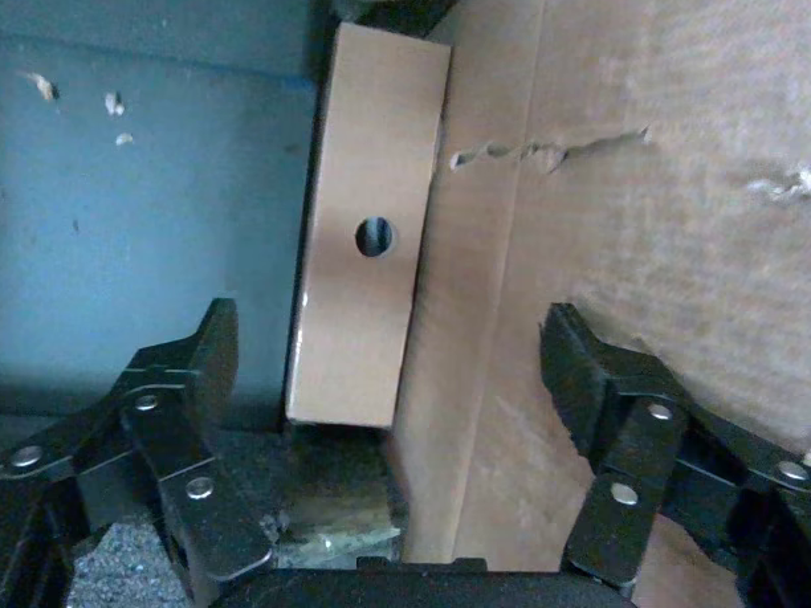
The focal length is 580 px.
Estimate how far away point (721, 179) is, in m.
0.125
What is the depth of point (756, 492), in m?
0.094
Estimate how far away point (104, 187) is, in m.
0.279
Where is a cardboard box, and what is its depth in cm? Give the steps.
Position in the image: (388, 65)
Edges: (336, 423), (394, 35)
Apparent size = √((394 - 336)² + (423 - 35)²) = 392 px
Actual size ≈ 18.4 cm
Distance from the camera = focal length × actual size / apparent size = 580 × 18.4 / 392 = 27.2 cm
